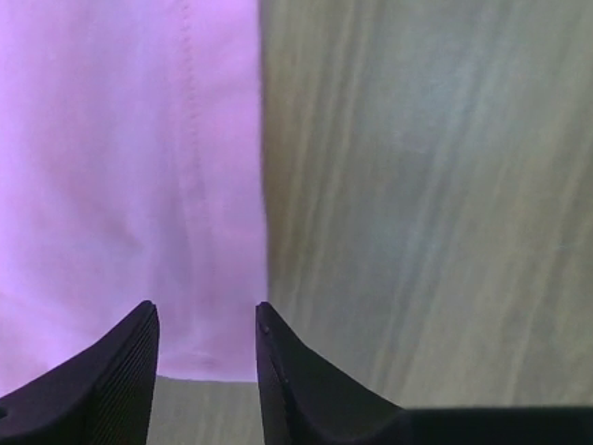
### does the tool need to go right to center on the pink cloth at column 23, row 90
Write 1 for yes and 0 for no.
0

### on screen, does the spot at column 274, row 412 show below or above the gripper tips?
below

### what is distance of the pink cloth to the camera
15 centimetres

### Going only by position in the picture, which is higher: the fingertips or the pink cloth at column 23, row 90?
the pink cloth at column 23, row 90

